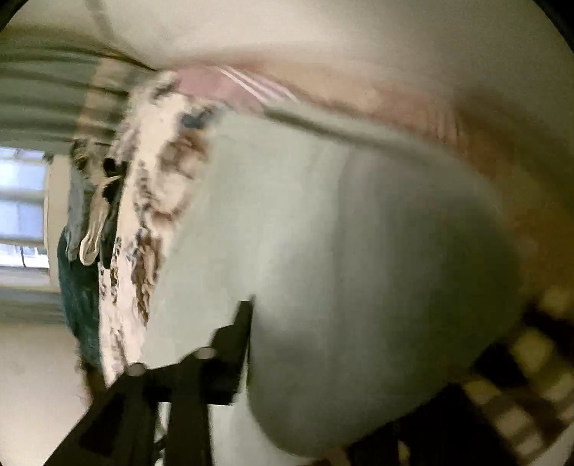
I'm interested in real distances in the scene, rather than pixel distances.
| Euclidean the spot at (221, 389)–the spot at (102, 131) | 184 cm |
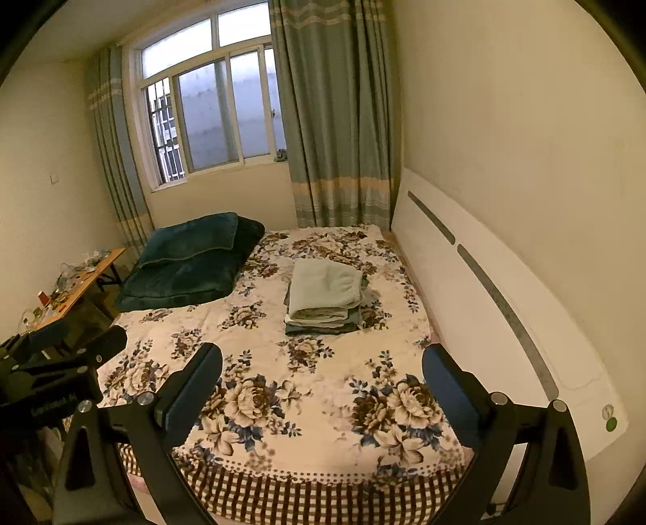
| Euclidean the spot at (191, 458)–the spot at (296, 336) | 71 cm |
